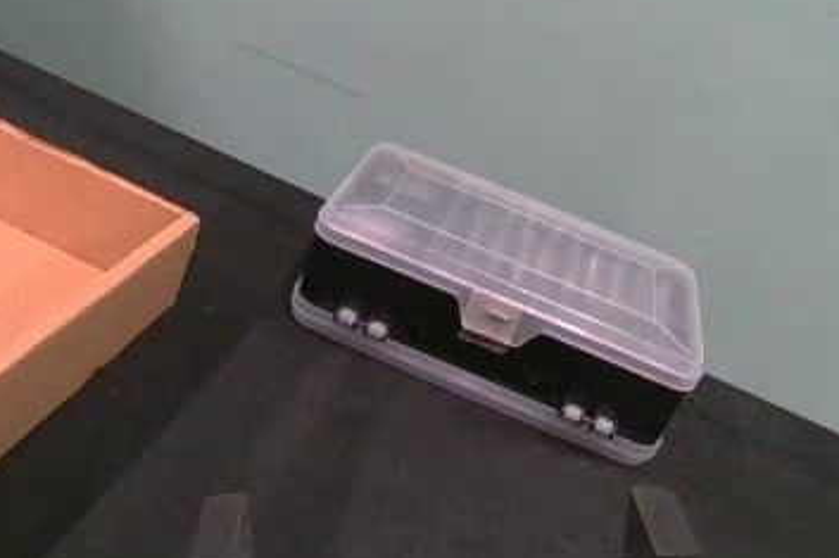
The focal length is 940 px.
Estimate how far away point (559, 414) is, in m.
0.359
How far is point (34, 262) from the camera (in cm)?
35.0
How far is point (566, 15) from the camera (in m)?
0.652
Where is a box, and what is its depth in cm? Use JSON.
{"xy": [490, 293], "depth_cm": 34.8}
